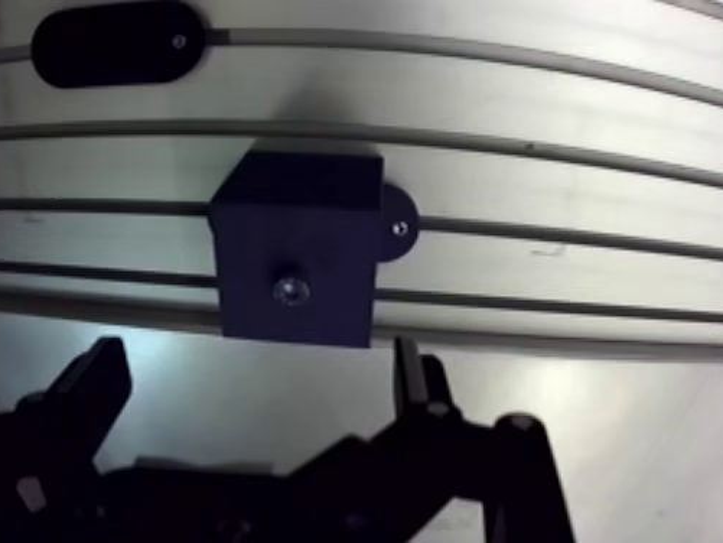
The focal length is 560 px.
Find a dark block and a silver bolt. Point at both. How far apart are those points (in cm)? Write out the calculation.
Dark block: at (296, 217), depth ≈ 23.7 cm
Silver bolt: at (293, 293), depth ≈ 25.2 cm
Difference in the image plane ≈ 3.3 cm
Depth difference = 25.2 - 23.7 = 1.5 cm
Distance = sqrt(difference in the image plane^2 + depth difference^2) = sqrt(3.3^2 + 1.5^2) = 3.6 cm
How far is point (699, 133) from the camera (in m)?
0.267
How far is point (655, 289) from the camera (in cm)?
32.4
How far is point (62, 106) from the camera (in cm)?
27.9
